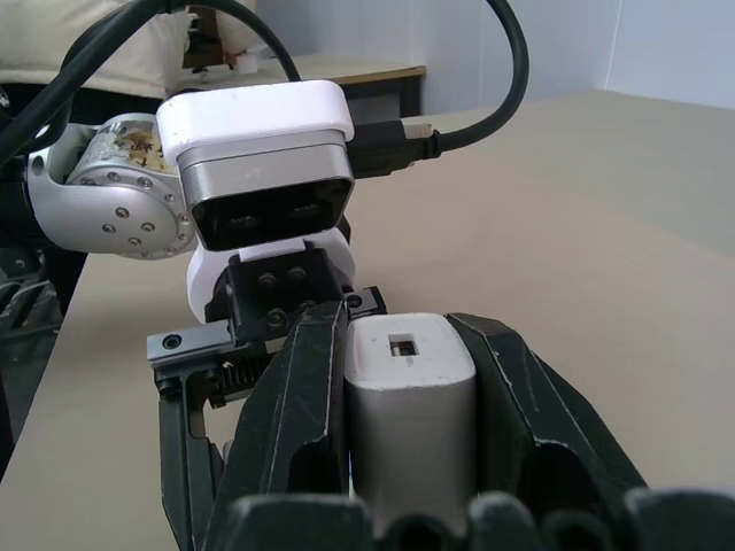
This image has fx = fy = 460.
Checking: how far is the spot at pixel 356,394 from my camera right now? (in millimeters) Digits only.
72
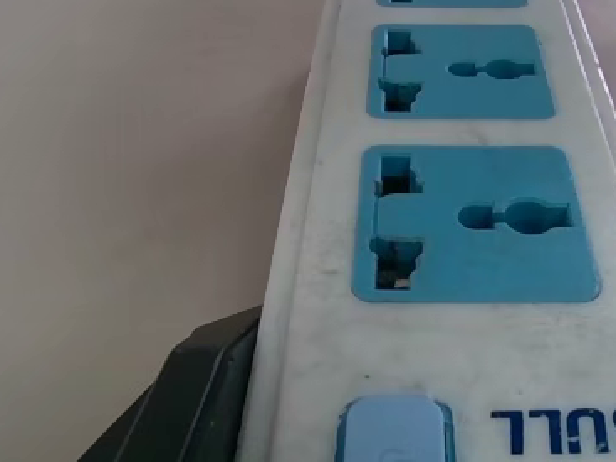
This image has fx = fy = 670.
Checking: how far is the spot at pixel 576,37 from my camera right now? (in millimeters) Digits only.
132
